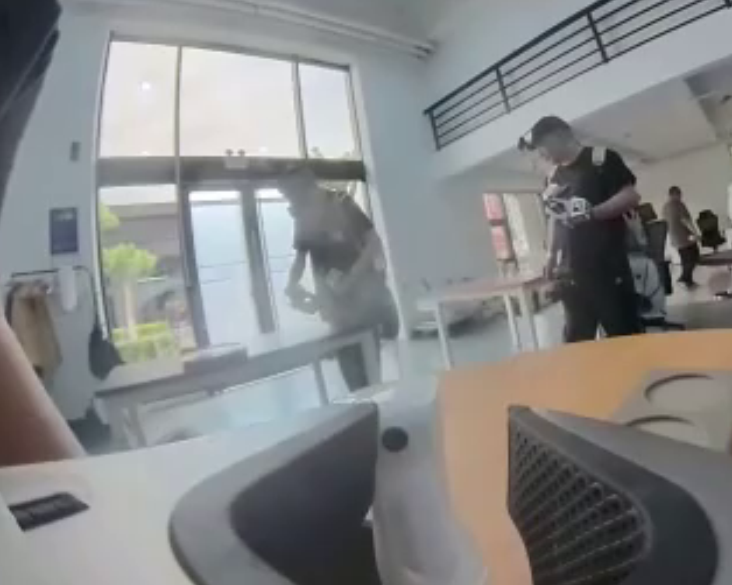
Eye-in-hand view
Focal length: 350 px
How far from the camera would you say the point at (376,85) is (feet)? Tell me briefly.
=> Close to 20.7 feet.
How far from the camera would you say the tray at pixel (681,402) is (feet)? Tell me briefly.
=> Close to 1.0 feet.
How far from the camera would you say the point at (572,57) is (feet)? Tell me briefly.
=> Close to 13.1 feet.
How far from the camera would you say the point at (714,320) is (feet)? Tell me briefly.
=> Close to 8.7 feet.
How far from the camera would you say the point at (180,15) is (feet)? Tell me briefly.
=> Close to 14.7 feet.
How far from the camera would you say the point at (521,376) is (feet)? Tell me briefly.
=> Close to 2.5 feet.
The point at (155,341) vs the point at (376,194): is the first one nearer the camera?
=> Yep.
Straight-line distance, the tray at pixel (681,402) to the point at (572,57) (feet)? Tell me briefly.
=> Roughly 19.4 feet in a straight line.
